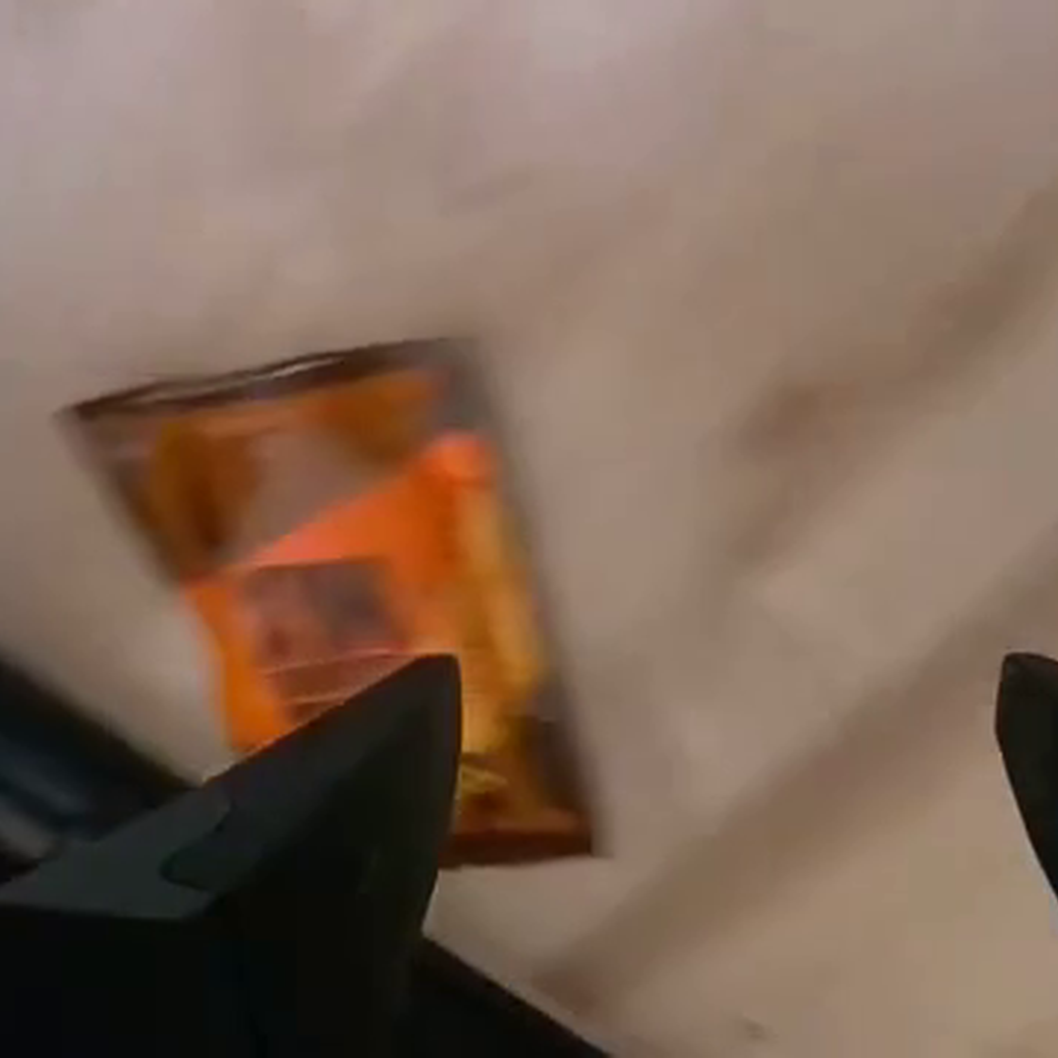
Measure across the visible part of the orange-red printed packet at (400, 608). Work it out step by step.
Physical span ≈ 6.9 cm
Endpoints: (218, 659), (530, 573)
Span in pixels = √((530 − 218)² + (659 − 573)²) = 324 px
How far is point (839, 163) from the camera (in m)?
0.155
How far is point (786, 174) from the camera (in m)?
0.156
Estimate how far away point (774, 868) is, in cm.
22.0
